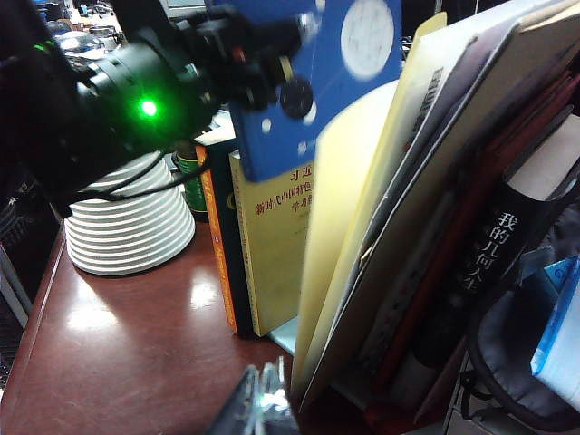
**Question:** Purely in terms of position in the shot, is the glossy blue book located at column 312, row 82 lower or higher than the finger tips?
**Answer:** The glossy blue book located at column 312, row 82 is higher in the shot.

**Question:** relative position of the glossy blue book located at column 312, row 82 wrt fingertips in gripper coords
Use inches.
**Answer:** The TCP reaches the glossy blue book located at column 312, row 82 after a tool-frame translation of 0.6 inches to the right, 0.2 inches up and 10.3 inches forward.

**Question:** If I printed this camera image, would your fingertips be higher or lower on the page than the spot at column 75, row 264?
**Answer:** In the camera image, the fingertips appear lower than the spot at column 75, row 264.

